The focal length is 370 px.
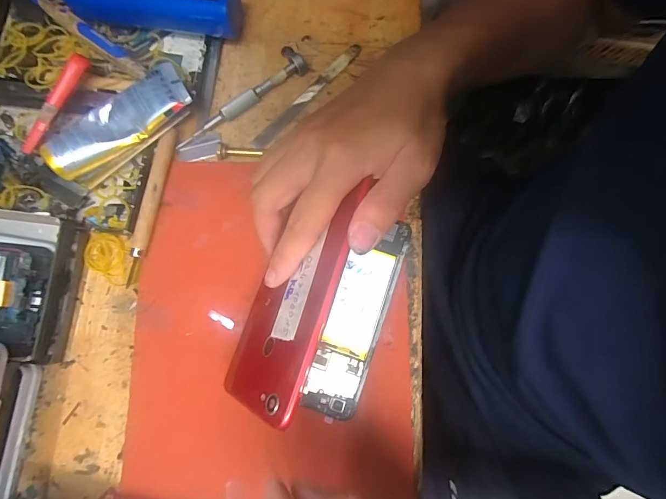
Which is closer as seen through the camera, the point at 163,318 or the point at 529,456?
the point at 163,318

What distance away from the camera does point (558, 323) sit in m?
0.290

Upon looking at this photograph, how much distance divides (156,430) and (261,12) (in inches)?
13.80

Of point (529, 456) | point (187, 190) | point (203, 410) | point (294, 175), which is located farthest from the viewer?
point (529, 456)

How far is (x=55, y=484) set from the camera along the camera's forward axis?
0.865 ft

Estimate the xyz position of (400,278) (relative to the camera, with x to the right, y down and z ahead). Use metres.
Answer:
(0.052, 0.023, 0.288)

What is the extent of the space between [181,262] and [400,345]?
179mm

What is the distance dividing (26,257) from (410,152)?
259 millimetres

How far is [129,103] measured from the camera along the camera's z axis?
11.02 inches

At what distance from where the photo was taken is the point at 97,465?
26.7 centimetres

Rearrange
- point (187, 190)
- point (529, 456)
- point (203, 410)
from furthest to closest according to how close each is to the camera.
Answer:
1. point (529, 456)
2. point (187, 190)
3. point (203, 410)

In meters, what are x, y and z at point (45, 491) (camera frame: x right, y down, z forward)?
(-0.201, 0.169, 0.263)

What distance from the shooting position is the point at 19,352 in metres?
0.252

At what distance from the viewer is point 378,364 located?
0.908 feet

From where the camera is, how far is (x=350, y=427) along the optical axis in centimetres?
26.8

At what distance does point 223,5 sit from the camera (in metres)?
0.279

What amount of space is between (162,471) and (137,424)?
3.7 centimetres

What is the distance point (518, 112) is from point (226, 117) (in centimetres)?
63.5

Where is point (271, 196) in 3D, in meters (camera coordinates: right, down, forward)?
(-0.040, -0.034, 0.241)

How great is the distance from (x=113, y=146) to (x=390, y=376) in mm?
269

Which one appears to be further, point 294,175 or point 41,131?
point 41,131

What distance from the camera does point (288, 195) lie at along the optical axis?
0.796 feet

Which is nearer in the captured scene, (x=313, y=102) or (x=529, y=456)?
(x=313, y=102)
